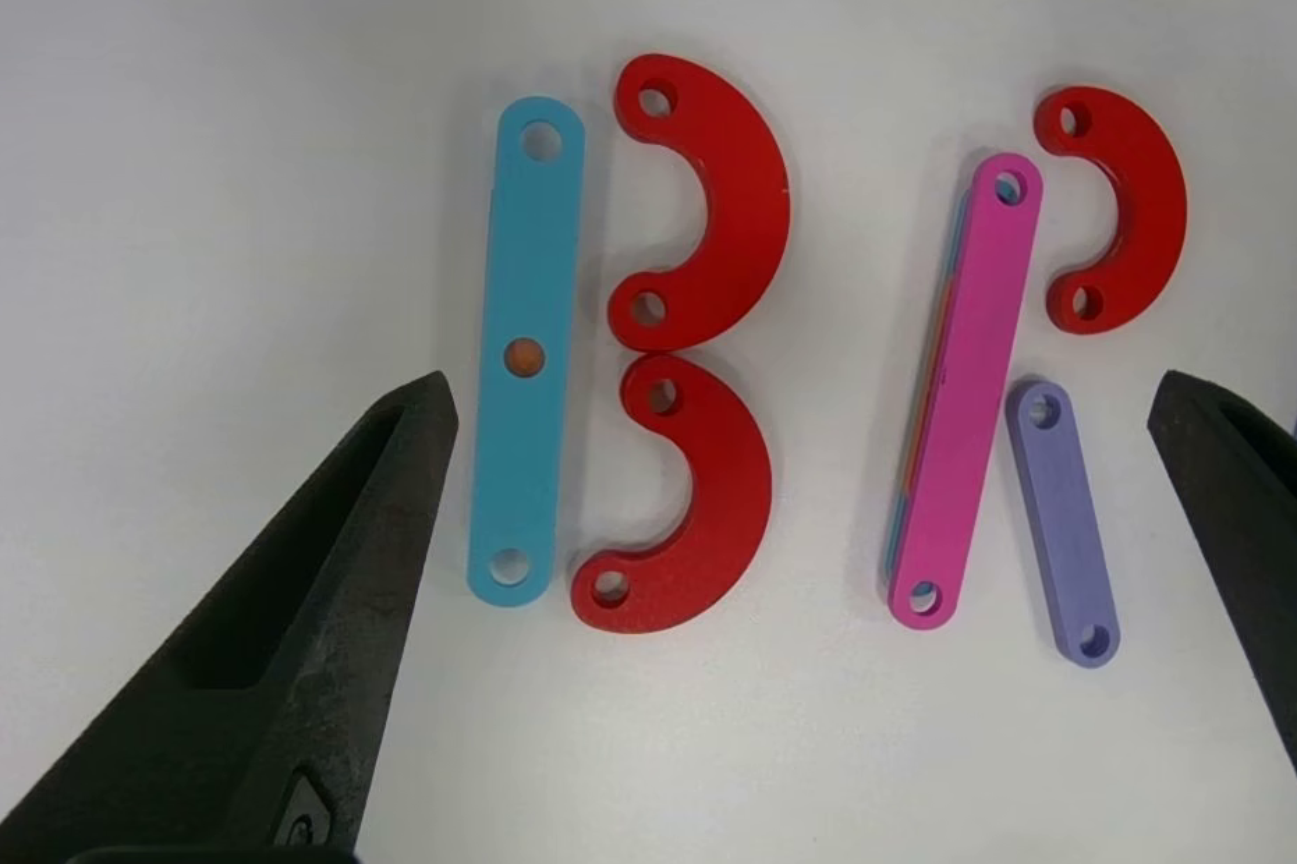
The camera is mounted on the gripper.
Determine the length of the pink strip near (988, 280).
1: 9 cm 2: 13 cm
2
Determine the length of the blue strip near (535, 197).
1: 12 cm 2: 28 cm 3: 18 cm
1
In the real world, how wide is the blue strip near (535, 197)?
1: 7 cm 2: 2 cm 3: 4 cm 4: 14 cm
2
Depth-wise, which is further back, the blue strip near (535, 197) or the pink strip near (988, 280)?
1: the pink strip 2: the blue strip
1
